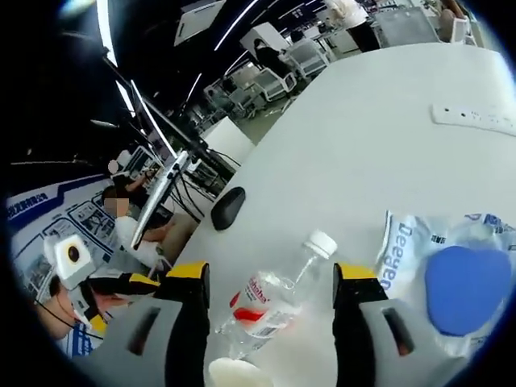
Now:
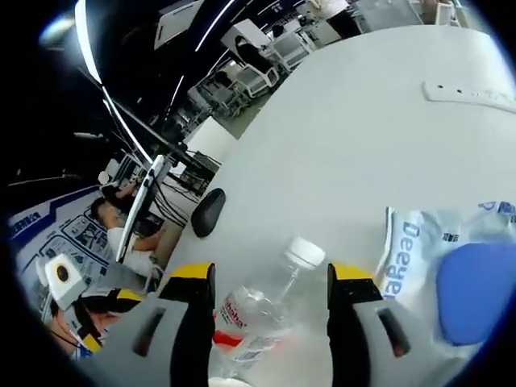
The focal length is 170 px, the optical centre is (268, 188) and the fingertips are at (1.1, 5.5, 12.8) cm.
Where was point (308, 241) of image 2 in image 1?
[325, 234]
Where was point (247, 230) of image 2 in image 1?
[265, 225]
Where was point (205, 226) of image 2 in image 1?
[225, 221]
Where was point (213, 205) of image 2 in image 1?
[233, 202]
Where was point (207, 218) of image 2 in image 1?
[227, 213]
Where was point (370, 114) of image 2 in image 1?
[381, 131]
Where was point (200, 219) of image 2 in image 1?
[220, 214]
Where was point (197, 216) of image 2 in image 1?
[217, 211]
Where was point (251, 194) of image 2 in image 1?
[270, 194]
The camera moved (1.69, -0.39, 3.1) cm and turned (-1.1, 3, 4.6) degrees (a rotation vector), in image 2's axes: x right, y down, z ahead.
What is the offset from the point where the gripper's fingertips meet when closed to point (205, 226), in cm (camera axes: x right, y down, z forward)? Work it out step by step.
Same point in image 1: (225, 221)
Lens distortion: too large to triangulate
Depth by eye ~ 28.1 cm
Right of the camera ~ -11.0 cm
Down from the camera ~ 6.7 cm
Offset = (right, down, depth) - fingertips = (-11.0, 6.7, 28.1) - (1.1, 5.5, 12.8) = (-12.1, 1.2, 15.3) cm
Between the fingers? no
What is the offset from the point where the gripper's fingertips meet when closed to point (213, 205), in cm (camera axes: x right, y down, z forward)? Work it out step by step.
Same point in image 1: (233, 202)
Lens distortion: too large to triangulate
Depth by eye ~ 29.3 cm
Right of the camera ~ -9.8 cm
Down from the camera ~ 3.0 cm
Offset = (right, down, depth) - fingertips = (-9.8, 3.0, 29.3) - (1.1, 5.5, 12.8) = (-10.9, -2.5, 16.5) cm
Between the fingers? no
